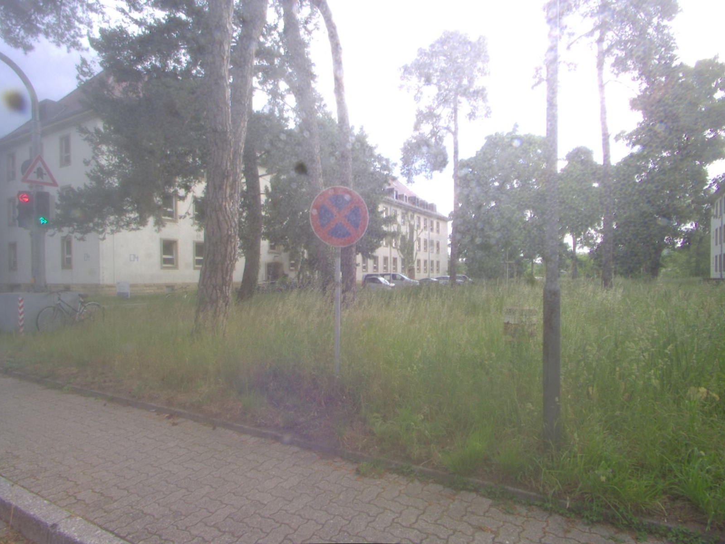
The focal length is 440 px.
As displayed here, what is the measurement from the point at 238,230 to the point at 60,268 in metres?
31.6

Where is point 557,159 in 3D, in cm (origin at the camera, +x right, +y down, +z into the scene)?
(129, -72, 300)

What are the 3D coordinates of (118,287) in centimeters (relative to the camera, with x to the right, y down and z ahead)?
(-1556, 96, 2792)

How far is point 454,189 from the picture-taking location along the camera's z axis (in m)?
32.5

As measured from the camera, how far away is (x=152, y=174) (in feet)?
30.6

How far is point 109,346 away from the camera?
6.32m

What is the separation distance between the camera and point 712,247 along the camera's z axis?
65.4 m

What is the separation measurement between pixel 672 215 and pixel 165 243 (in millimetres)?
44604

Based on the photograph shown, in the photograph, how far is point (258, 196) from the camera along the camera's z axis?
1787cm

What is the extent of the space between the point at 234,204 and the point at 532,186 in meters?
51.7

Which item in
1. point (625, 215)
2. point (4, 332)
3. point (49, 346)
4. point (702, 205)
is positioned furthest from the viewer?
point (625, 215)

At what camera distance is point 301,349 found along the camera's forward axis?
494 centimetres

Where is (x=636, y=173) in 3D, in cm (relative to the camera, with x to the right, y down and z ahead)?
(2612, -899, 4329)

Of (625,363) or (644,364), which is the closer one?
(625,363)

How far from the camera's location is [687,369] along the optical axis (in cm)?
370

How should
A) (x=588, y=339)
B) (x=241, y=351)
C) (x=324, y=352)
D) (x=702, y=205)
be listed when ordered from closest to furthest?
(x=588, y=339) < (x=241, y=351) < (x=324, y=352) < (x=702, y=205)

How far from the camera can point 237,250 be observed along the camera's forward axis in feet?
23.5

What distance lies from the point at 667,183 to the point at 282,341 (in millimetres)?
45966

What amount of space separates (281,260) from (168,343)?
1537 inches

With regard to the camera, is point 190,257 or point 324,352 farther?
point 190,257

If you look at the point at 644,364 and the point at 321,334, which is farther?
the point at 321,334

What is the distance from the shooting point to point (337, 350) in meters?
5.59

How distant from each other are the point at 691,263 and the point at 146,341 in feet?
287
